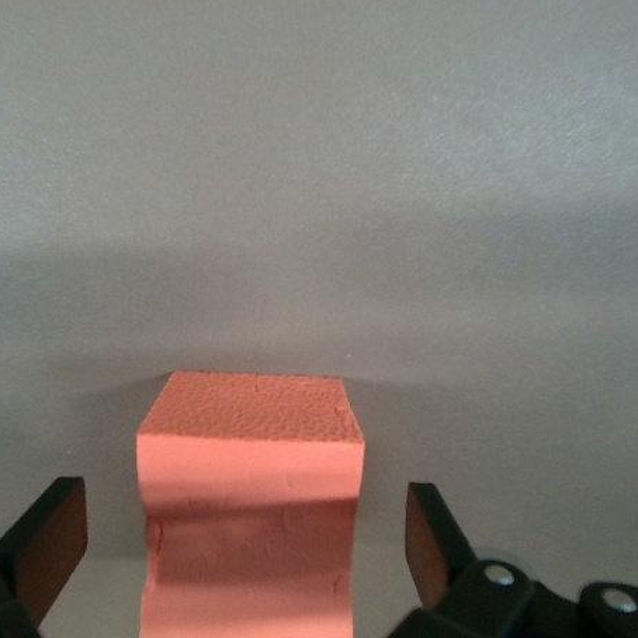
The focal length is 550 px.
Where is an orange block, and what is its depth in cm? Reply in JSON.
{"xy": [250, 461], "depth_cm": 13.8}
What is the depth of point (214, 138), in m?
0.179
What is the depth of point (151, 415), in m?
0.150
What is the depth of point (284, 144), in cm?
18.0
